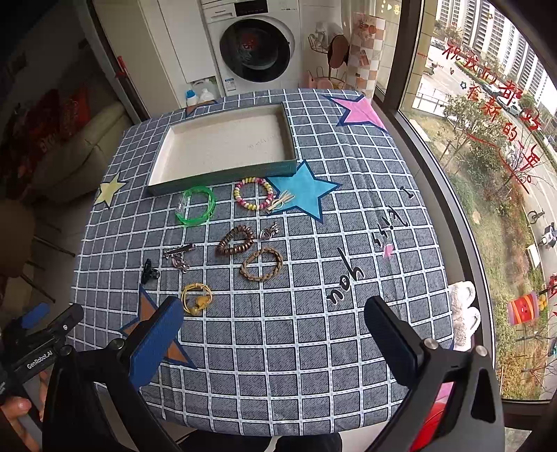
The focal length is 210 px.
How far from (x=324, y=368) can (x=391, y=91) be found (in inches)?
55.12

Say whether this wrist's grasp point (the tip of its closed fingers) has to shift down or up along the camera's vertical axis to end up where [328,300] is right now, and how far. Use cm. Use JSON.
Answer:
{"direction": "down", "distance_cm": 5.6}

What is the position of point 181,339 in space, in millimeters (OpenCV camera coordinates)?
(-142, 159, 285)

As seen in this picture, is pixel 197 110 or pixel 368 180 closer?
pixel 368 180

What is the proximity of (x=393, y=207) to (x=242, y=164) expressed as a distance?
0.307 m

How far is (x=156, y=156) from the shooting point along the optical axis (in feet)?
1.383

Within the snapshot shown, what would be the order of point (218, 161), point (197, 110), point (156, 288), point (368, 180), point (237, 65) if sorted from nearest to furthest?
point (156, 288) < point (368, 180) < point (218, 161) < point (197, 110) < point (237, 65)

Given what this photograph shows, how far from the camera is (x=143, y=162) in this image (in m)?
0.461

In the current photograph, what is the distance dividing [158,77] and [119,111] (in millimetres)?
377

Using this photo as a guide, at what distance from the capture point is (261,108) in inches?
17.90

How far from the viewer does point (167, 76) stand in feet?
2.942

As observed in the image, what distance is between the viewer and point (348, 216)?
0.350 metres

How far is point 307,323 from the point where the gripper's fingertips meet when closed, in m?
0.185

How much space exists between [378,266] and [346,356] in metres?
0.149

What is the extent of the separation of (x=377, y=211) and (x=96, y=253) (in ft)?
1.929

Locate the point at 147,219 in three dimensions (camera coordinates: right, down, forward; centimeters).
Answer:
(-25.5, -3.7, 38.2)

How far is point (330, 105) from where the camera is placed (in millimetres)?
496

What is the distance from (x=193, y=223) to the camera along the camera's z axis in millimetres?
365

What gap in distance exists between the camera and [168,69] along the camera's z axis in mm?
894

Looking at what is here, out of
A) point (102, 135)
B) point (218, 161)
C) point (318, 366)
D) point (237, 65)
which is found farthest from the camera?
point (237, 65)

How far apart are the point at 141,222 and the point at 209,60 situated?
4.589ft

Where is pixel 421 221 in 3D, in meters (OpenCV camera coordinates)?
(0.282, -0.031, 0.337)

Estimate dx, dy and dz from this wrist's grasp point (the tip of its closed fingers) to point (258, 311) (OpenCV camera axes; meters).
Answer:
(-0.021, 0.070, 0.169)

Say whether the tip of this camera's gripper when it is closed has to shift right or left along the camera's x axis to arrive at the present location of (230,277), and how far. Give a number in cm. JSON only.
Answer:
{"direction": "left", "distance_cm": 6.6}

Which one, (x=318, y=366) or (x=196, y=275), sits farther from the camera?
(x=196, y=275)

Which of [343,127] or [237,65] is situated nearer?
[343,127]

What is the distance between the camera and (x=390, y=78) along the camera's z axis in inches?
33.22
